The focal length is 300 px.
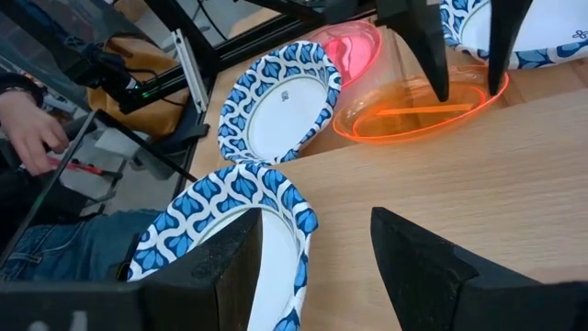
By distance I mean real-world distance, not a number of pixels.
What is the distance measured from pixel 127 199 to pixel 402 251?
7.166ft

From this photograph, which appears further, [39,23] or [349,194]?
[39,23]

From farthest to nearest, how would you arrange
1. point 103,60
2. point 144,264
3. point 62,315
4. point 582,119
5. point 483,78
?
point 103,60 → point 483,78 → point 144,264 → point 582,119 → point 62,315

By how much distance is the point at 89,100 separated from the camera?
1.021 meters

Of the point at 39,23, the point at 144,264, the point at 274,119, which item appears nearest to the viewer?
the point at 144,264

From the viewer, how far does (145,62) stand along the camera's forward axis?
1134 mm

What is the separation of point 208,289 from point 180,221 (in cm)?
22.6

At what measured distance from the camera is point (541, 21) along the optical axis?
315 mm

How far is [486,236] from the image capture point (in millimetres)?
191

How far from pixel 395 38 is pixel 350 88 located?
101mm

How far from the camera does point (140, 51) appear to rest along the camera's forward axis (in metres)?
1.133

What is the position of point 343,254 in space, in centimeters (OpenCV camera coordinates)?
(4.1, 6.8, 23.1)

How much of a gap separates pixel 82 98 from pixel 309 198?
3.614ft

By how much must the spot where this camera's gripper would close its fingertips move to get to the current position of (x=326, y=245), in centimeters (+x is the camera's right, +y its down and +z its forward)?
(1.8, 4.5, 13.3)

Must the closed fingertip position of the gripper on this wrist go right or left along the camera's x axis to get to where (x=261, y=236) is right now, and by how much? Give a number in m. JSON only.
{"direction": "left", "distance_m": 0.020}

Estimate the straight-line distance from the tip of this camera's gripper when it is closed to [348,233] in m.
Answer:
0.139

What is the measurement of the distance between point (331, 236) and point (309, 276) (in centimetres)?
3.6

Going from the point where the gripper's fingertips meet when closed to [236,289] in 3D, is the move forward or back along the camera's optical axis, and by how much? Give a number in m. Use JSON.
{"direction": "back", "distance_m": 0.037}

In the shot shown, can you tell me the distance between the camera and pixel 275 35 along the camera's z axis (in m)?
0.552

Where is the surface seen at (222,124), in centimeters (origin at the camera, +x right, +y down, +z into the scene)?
(-9.6, -6.0, 42.0)

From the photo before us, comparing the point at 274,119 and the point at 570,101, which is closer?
the point at 570,101

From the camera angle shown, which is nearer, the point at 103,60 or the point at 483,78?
the point at 483,78

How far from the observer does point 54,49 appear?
22.52 inches

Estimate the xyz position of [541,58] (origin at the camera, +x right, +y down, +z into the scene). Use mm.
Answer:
(219, -95, 257)

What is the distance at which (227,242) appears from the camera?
3.00 inches

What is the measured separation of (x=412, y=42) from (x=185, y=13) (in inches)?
17.94

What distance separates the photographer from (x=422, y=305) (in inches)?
2.89
